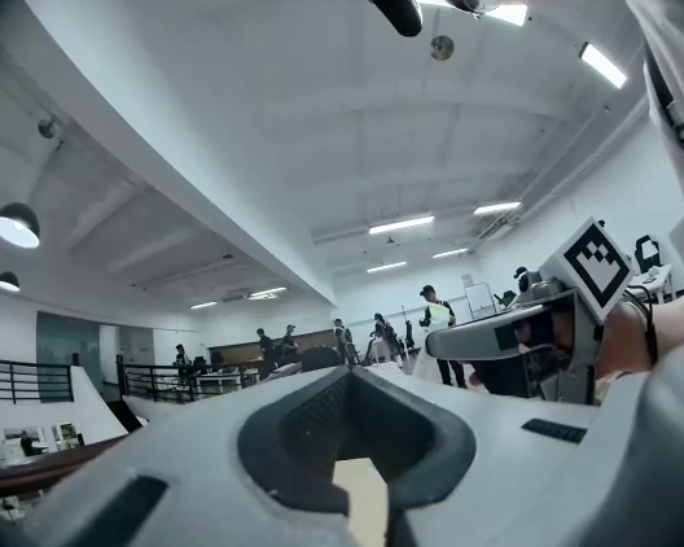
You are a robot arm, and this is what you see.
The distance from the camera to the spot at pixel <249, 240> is 1.66 m.
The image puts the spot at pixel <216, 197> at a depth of 1.17 m.
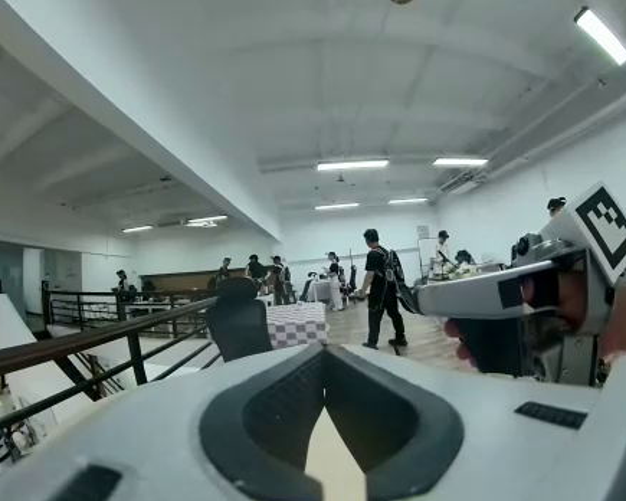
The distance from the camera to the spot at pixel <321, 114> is 3.25 m.
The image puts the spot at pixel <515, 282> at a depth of 0.11 m.
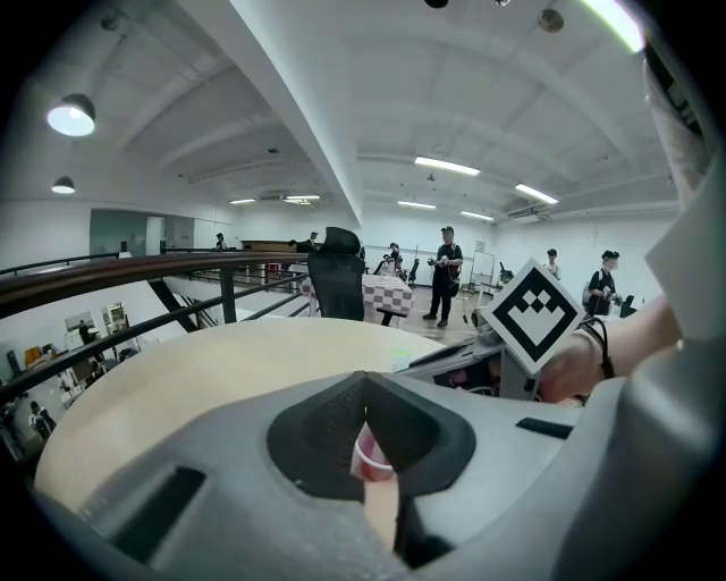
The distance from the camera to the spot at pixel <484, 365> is 0.12 m.
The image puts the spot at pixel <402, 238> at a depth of 5.30 m.
